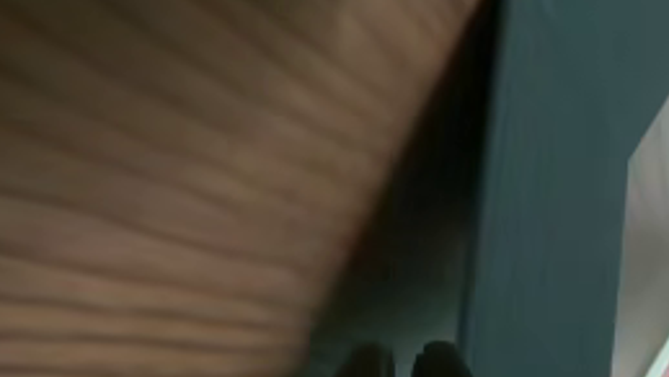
I need the actual distance from the surface at (68, 187) to the surface at (435, 365), not the on-screen one. [mm] Leave out the unit.
53
How far back from the lens is the surface at (24, 60) in mm? Leave out the unit.
94
how about the surface at (435, 365), is it farther than 60 millimeters from the camera
Write 1 for yes and 0 for no.
1
Is it the surface at (269, 176) or the surface at (138, 148) that's farther from the camera?
surface at (269, 176)
How far does the surface at (603, 27) lie from the point of view of this shot in mm? Leave out the unit.
233
Say whether the surface at (205, 277) is located less than 90 millimeters from the camera that shot this. Write 1 for yes and 0 for no.
0
Find the distance between the surface at (68, 187) and the camera. [mm] Leave out the unit.
110
